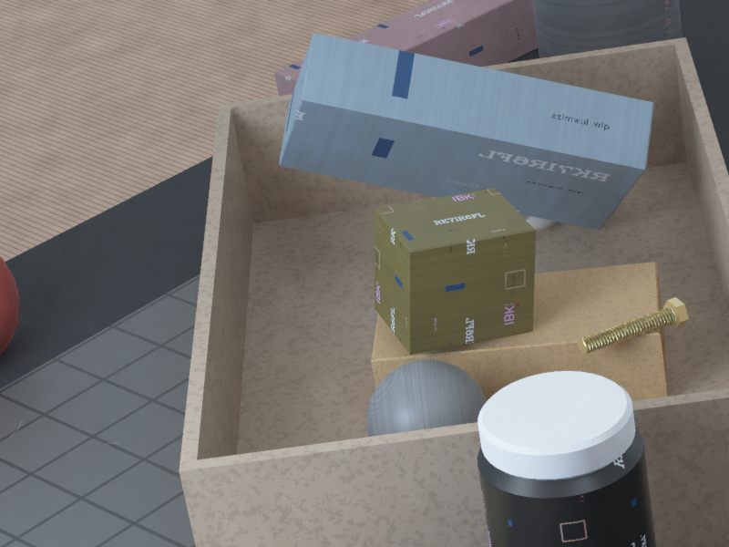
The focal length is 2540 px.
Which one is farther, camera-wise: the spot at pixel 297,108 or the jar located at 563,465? The spot at pixel 297,108
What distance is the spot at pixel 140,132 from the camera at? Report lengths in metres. 3.08m
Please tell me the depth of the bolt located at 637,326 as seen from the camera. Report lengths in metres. 1.18m
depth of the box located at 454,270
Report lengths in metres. 1.17m
